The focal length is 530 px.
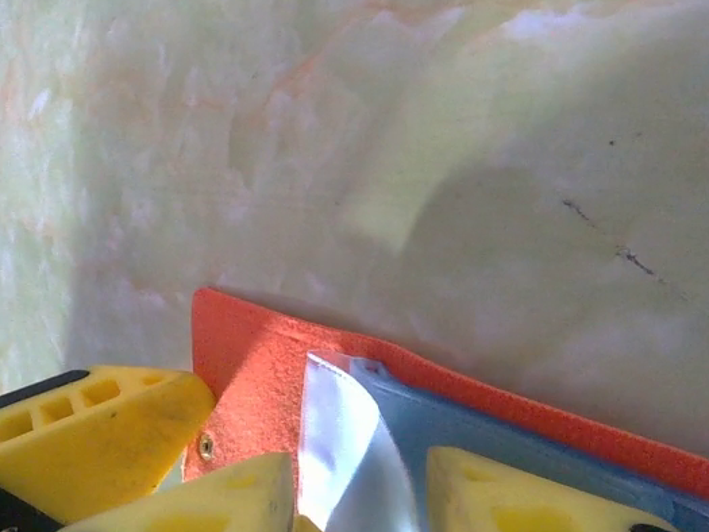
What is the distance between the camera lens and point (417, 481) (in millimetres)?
110

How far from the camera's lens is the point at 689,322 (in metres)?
0.079

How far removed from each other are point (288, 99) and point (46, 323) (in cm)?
20.8

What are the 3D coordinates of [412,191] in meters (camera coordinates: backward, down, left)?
(-0.109, -0.015, -0.012)

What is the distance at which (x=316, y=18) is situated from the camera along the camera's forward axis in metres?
0.121

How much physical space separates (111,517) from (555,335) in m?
0.075

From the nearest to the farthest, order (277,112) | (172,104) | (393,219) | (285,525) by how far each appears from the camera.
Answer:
(285,525), (393,219), (277,112), (172,104)

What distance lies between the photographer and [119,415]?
147mm

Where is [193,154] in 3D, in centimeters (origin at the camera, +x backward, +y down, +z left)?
(-16.0, -3.4, 4.9)

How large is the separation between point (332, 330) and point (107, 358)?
137 mm

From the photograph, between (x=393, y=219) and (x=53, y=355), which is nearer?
(x=393, y=219)

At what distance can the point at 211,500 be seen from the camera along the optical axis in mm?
72

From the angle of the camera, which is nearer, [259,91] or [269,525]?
[269,525]

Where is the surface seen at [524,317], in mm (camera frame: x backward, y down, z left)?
(-96, 9, -31)

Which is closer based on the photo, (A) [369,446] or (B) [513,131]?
(B) [513,131]

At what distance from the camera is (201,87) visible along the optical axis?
0.505 ft

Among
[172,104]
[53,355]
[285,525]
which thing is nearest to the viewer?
[285,525]

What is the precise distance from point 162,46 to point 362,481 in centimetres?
14.2

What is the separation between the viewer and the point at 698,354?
0.078 m

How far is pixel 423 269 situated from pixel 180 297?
0.098m

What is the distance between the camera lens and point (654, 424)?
0.083m

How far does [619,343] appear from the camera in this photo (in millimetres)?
86

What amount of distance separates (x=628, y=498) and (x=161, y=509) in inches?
2.77
